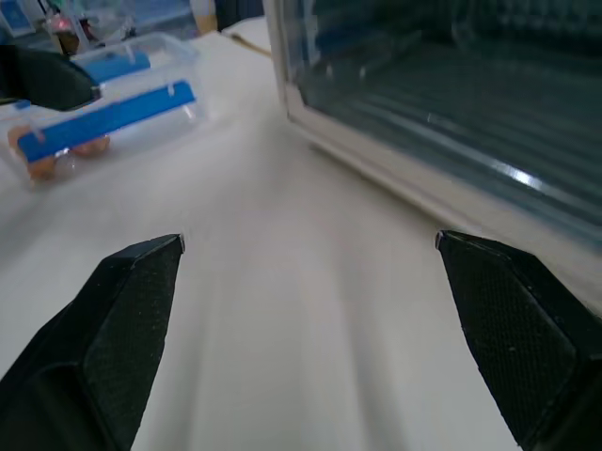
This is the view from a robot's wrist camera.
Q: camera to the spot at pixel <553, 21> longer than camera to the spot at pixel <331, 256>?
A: yes
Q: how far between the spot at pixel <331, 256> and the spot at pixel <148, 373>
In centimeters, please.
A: 16.3 centimetres
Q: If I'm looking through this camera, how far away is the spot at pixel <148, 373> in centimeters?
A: 7.8 centimetres
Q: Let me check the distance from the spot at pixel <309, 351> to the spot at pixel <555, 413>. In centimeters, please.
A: 13.3 centimetres
